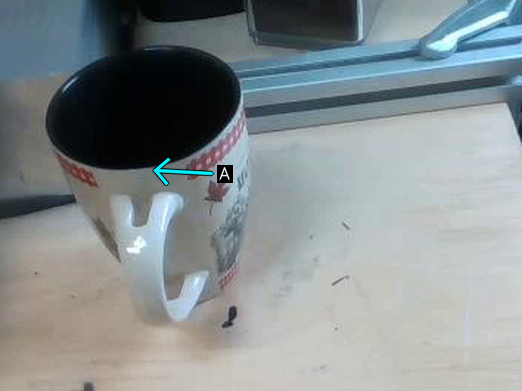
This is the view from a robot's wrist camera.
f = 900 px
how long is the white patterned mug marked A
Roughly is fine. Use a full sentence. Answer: The longest measurement of the white patterned mug marked A is around 0.12 meters.
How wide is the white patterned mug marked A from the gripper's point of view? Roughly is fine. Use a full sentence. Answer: Edge to edge, the white patterned mug marked A spans 0.08 meters.
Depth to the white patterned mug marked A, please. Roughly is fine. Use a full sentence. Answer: Measured from the camera, the white patterned mug marked A is 0.35 meters away.
